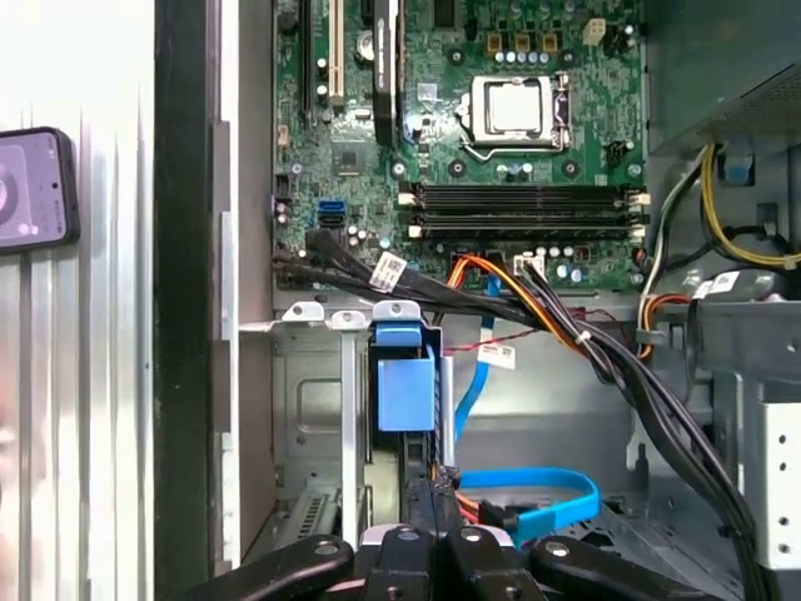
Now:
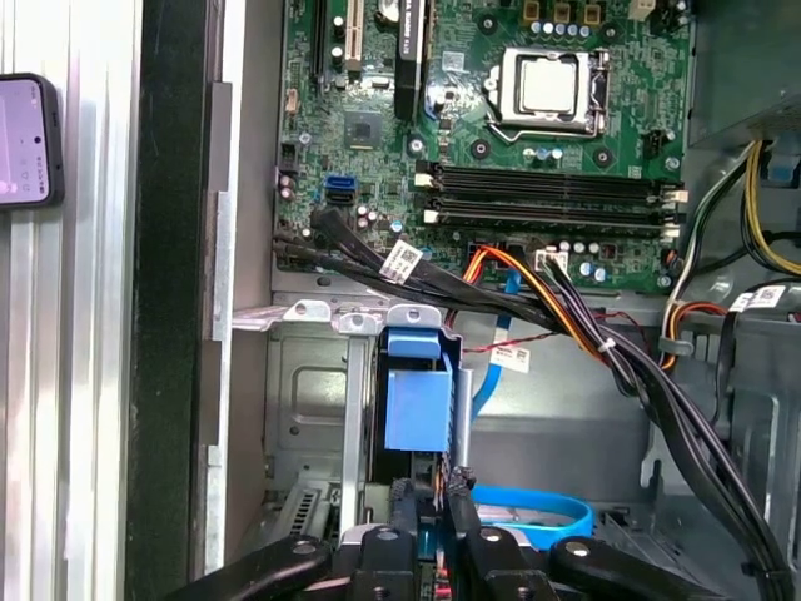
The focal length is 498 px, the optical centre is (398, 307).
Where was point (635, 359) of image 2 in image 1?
[610, 349]
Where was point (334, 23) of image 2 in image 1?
[318, 64]
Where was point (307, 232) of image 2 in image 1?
[303, 253]
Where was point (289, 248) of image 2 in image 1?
[287, 267]
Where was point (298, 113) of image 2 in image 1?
[289, 146]
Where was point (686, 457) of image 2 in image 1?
[659, 434]
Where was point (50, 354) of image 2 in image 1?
[70, 382]
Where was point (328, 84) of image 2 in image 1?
[315, 119]
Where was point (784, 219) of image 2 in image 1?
[744, 215]
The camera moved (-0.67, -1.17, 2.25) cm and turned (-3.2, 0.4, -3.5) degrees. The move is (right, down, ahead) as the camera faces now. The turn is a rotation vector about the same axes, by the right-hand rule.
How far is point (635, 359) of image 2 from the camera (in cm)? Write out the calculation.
Match in image 1: (610, 349)
Lens distortion: small
Without the rotation = (610, 349) rotated by (3.2, -0.4, 3.5) degrees = (603, 334)
Disparity in x = 603 - 635 = -32 px
Pixels from centre = 603 - 398 = 205 px
Depth = (focal length * move right - pixels from centre * move ahead) / disparity = (498 * (-0.67) - 205 * 2.25) / (-32) = (-333.66 - 461.25) / (-32) = -794.91 / (-32) = 24.8 cm
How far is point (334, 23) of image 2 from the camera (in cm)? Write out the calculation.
Match in image 1: (318, 64)
Lens distortion: small
Without the rotation = (318, 64) rotated by (3.2, -0.4, 3.5) degrees = (328, 24)
Disparity in x = 328 - 334 = -6 px, too small to triangulate
Estimated depth ≈ 28.4 cm
